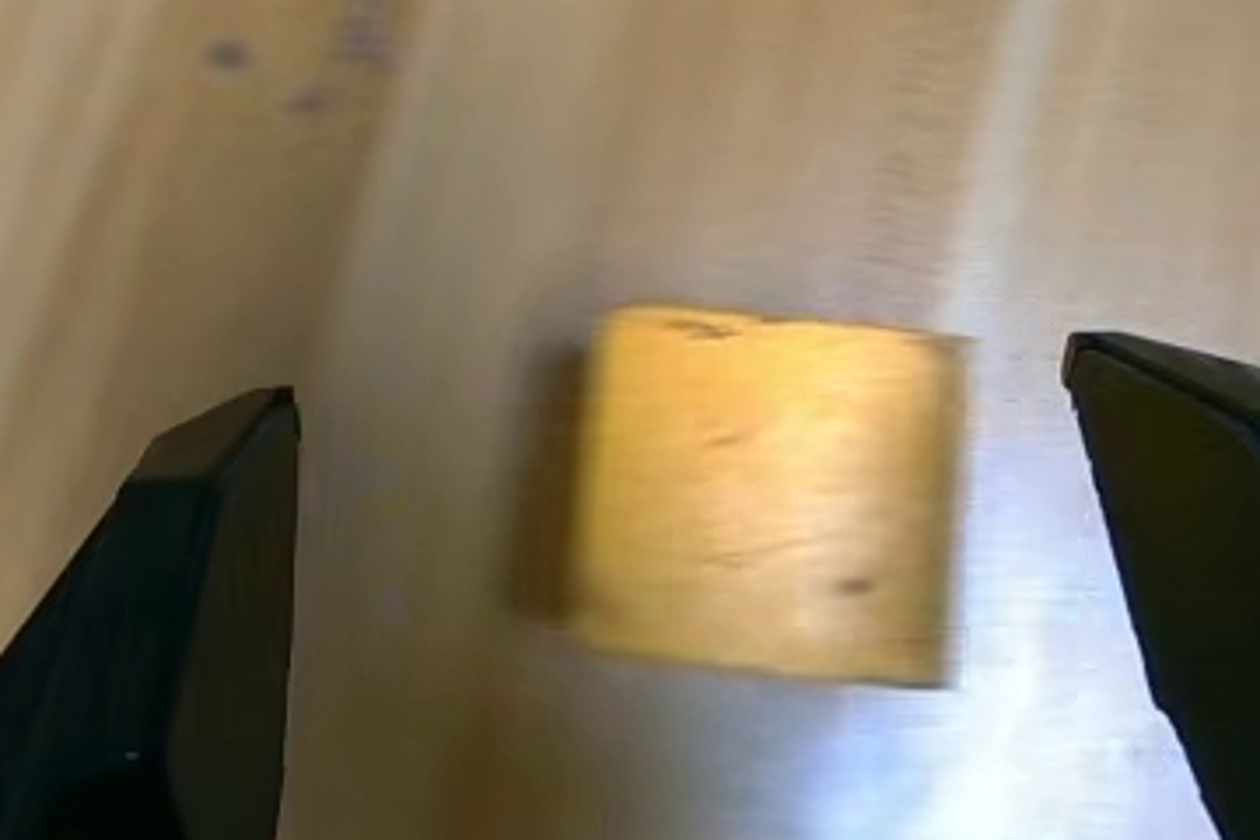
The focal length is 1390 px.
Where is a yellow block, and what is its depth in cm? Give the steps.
Position in the image: (771, 467)
Edge pixels: (583, 477), (952, 512)
Span in pixels = √((952 − 583)² + (512 − 477)²) = 371 px
True span ≈ 4.0 cm
Distance = focal length × true span / span in pixels = 1390 × 4.0 / 371 = 15.0 cm
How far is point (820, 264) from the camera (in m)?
0.191
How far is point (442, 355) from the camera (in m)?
0.191
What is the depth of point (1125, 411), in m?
0.111
